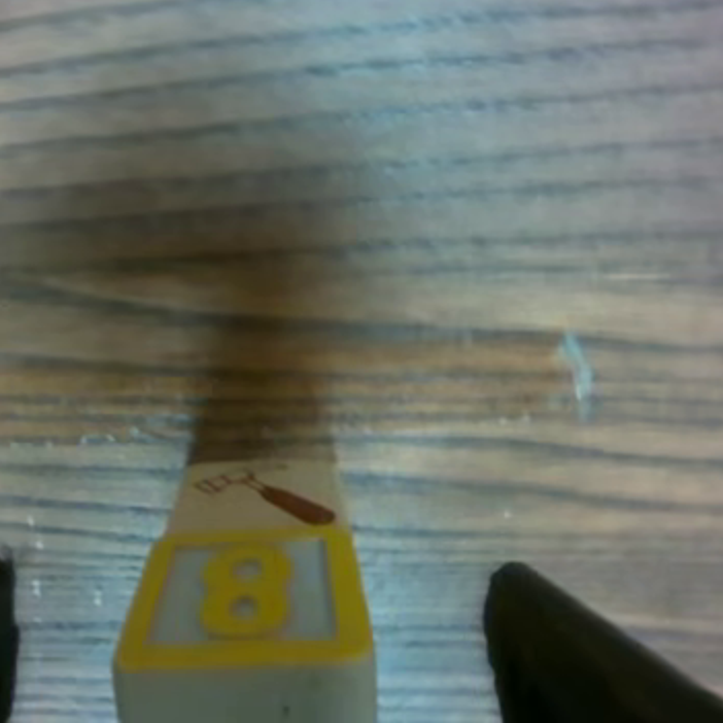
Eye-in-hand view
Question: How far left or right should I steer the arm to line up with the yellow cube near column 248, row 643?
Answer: left by 0.2 cm

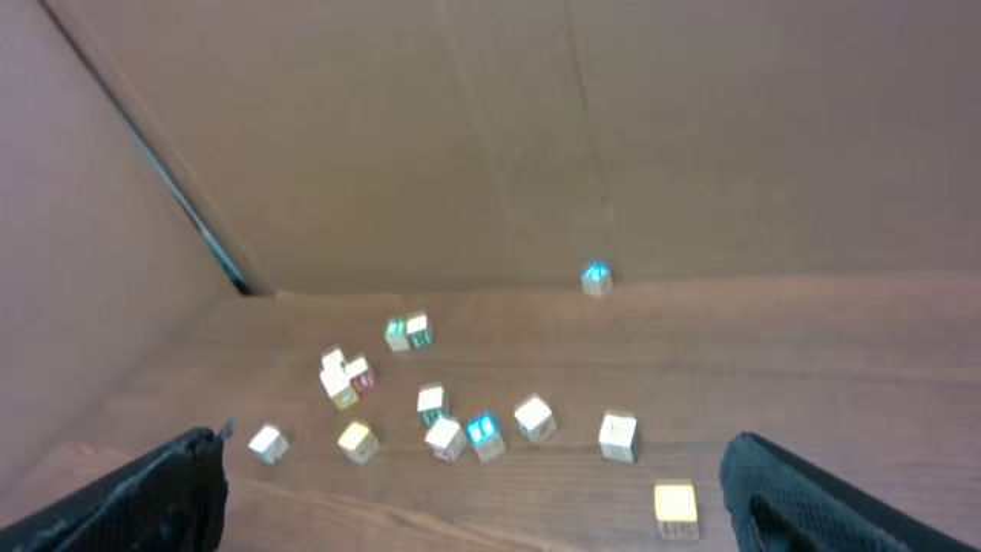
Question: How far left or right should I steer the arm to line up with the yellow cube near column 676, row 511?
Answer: right by 15.1 cm

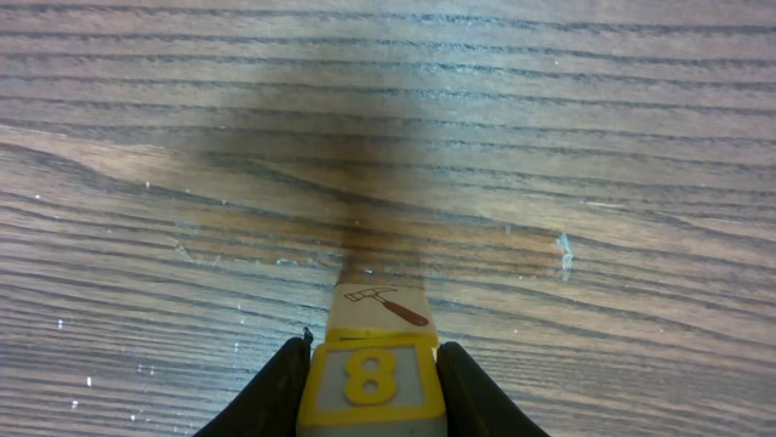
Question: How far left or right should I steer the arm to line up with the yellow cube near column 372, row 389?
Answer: left by 0.2 cm

